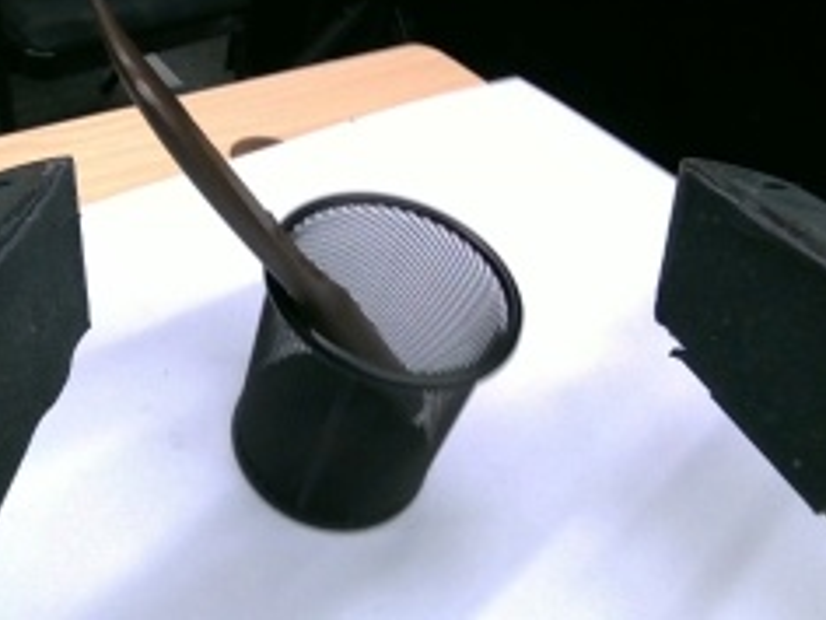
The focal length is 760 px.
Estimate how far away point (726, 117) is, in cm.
112.2
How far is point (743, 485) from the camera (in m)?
0.350
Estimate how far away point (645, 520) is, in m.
0.324
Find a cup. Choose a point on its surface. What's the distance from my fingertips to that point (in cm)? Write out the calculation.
Where the fingertips would meet: pixel (392, 213), depth ≈ 11.2 cm
Cup: pixel (344, 418), depth ≈ 24.9 cm
Ahead = object depth - fingertip depth = 24.9 - 11.2 = 13.7 cm
Right of the fingertips ≈ -0.3 cm
Down from the fingertips ≈ 7.0 cm
Total distance = √(ahead² + right² + down²) = √(13.7² + (-0.3)² + 7.0²) = 15.4 cm
